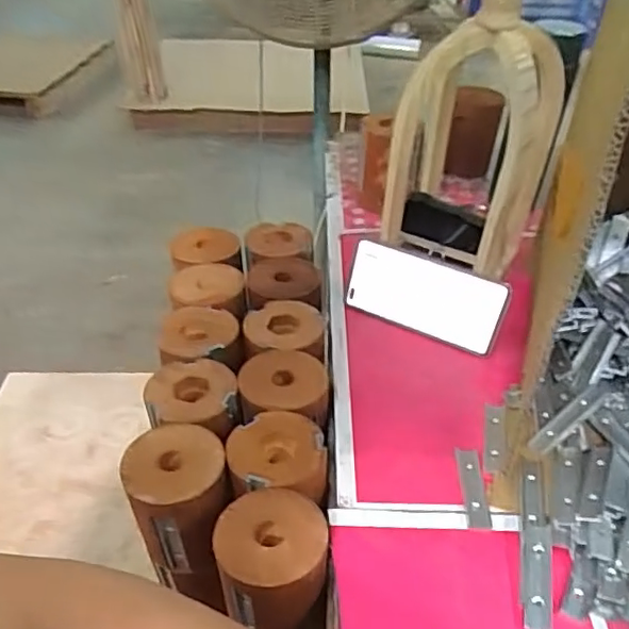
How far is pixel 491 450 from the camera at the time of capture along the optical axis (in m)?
0.502

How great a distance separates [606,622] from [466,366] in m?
0.263

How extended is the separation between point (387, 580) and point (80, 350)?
1400 mm

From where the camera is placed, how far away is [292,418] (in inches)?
19.31

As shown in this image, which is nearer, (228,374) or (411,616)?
(411,616)

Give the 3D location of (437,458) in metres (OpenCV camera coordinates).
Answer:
(0.104, 0.121, 0.493)

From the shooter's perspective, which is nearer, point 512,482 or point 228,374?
point 512,482

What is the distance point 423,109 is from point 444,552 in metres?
0.376

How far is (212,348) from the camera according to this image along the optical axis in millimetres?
570

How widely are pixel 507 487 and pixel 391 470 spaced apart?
94mm

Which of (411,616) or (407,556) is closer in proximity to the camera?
(411,616)

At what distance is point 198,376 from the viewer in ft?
1.759

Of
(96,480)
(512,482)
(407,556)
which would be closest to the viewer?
(407,556)

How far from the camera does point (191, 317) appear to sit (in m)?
0.611

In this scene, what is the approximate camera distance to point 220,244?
0.712 metres

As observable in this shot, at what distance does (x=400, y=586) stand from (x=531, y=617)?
0.295 ft

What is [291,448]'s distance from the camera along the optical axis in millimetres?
473

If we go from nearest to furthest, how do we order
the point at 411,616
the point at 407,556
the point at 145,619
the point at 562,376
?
1. the point at 145,619
2. the point at 411,616
3. the point at 407,556
4. the point at 562,376

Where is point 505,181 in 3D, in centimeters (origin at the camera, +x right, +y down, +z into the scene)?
(16.4, -11.0, 54.3)

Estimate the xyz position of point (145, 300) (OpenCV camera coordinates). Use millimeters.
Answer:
(-513, -30, 1890)

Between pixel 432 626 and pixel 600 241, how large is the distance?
1.431 feet

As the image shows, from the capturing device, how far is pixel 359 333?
644mm

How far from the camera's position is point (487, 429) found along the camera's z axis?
0.526 m
